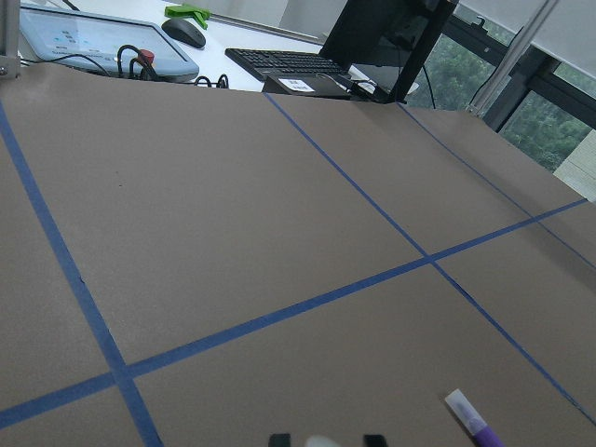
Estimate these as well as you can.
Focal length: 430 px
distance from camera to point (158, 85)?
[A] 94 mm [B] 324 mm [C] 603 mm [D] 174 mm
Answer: [C]
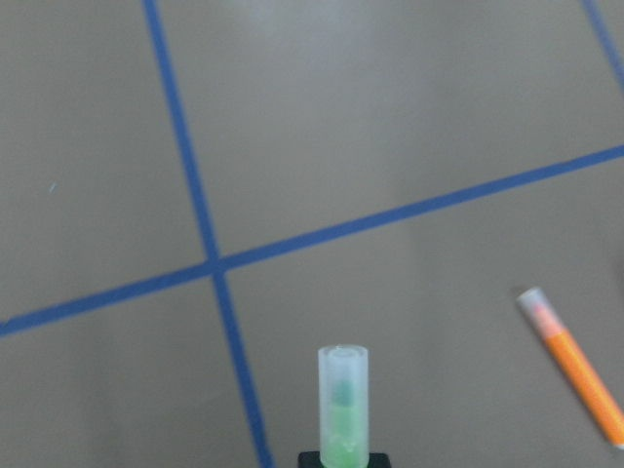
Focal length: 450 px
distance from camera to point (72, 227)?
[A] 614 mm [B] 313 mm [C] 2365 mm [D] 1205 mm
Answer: [B]
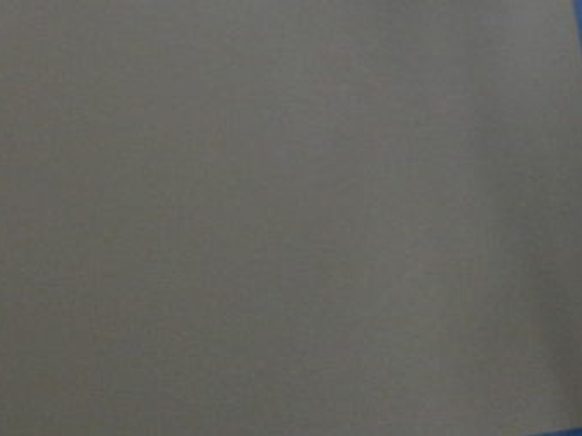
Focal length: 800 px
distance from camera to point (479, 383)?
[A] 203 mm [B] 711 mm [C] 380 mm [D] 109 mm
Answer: [C]
